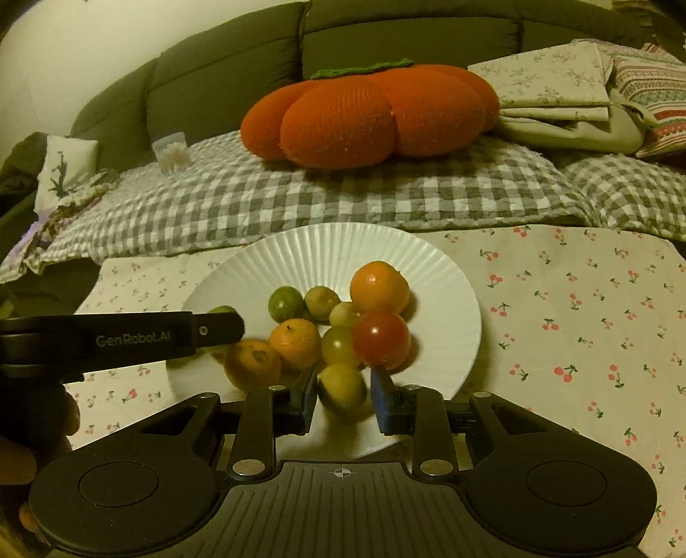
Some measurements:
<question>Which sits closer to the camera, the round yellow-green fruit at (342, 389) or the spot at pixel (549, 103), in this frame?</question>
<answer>The round yellow-green fruit at (342, 389).</answer>
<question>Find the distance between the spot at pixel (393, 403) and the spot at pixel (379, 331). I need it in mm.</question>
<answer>82 mm.</answer>
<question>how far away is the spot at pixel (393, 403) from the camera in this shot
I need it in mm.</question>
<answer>97 mm.</answer>
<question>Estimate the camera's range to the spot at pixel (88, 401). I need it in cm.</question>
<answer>22 cm.</answer>
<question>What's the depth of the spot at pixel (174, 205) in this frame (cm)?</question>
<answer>39 cm.</answer>
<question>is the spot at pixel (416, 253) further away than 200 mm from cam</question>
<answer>Yes.</answer>
